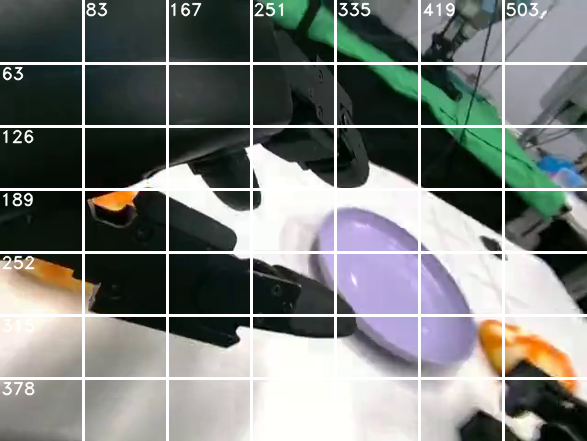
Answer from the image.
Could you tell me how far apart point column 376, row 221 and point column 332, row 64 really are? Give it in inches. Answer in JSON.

{"value_in": 19.6}

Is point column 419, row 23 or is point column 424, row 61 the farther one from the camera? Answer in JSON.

{"value": "point column 419, row 23"}

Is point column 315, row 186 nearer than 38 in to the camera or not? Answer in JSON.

{"value": true}

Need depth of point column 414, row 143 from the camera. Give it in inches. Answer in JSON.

{"value_in": 34.6}

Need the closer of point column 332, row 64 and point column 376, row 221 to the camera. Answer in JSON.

{"value": "point column 376, row 221"}

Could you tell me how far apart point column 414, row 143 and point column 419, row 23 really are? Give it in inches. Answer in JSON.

{"value_in": 50.1}

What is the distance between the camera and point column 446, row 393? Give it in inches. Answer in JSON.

{"value_in": 13.0}

